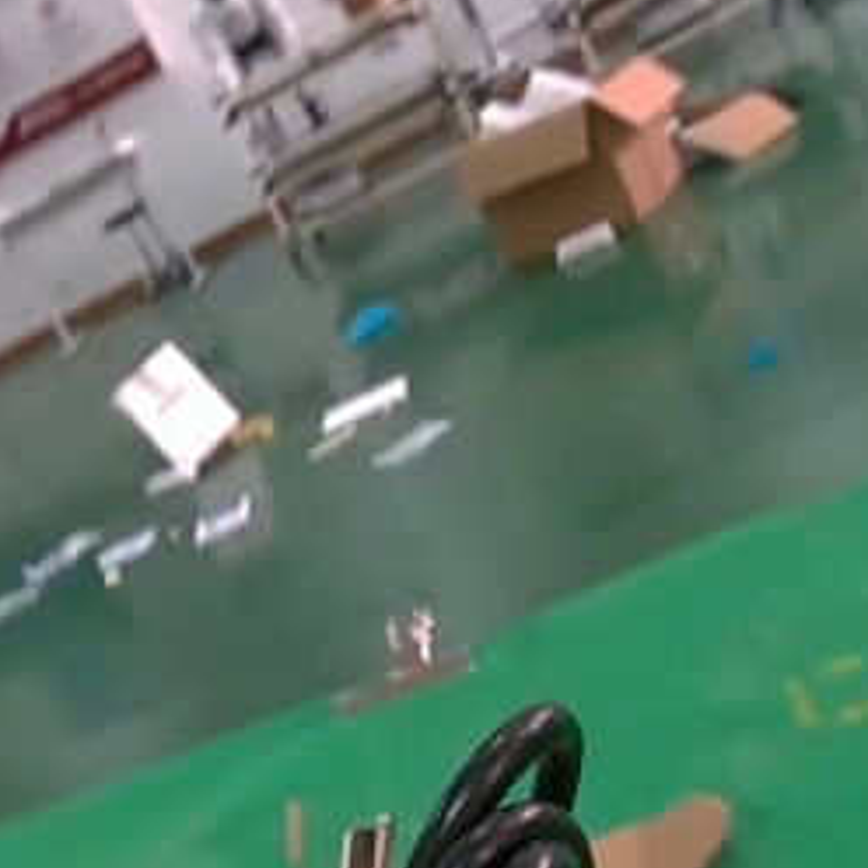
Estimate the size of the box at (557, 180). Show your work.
Real size: about 63.1 cm
Edge pixels: (486, 216), (674, 122)
Size in the image = sqrt((674 - 486)^2 + (216 - 122)^2) = 210 px
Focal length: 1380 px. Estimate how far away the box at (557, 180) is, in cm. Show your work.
Depth = focal length * real size / size in the image = 1380 * 63.1 / 210 = 414.7 cm
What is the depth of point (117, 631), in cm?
343.8
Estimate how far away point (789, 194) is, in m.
3.956
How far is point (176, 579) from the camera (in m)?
3.588
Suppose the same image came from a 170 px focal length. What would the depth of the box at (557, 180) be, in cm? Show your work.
Depth = focal length * real size / size in the image = 170 * 63.1 / 210 = 51.1 cm
